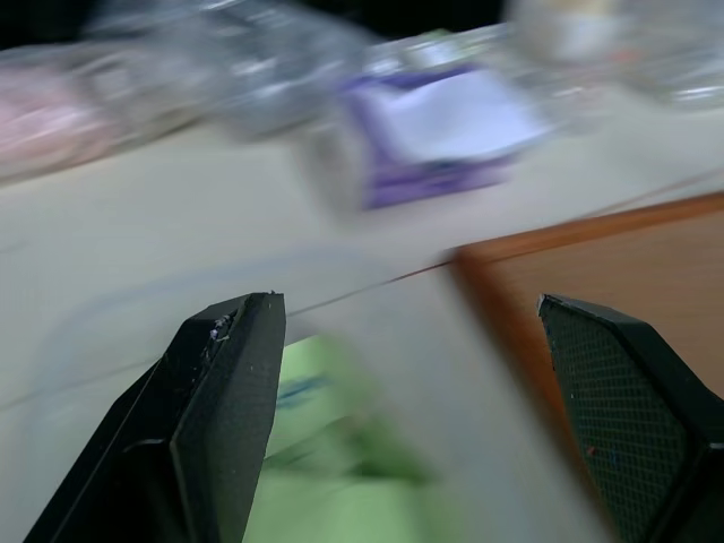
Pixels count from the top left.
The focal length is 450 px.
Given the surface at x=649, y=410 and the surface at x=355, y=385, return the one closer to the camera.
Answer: The surface at x=649, y=410 is nearer the lens.
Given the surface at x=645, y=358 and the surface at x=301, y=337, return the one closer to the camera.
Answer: The surface at x=645, y=358 is nearer the lens.
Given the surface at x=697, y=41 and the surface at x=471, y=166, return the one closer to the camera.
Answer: The surface at x=471, y=166 is nearer the lens.
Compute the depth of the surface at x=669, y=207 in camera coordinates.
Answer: Looks like 0.335 meters.
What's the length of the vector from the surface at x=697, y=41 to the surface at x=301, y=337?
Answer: My estimate is 0.513 meters.
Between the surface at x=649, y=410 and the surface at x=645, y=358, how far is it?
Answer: Roughly 0.008 meters in a straight line.
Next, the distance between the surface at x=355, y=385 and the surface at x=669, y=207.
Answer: It's about 0.285 meters.
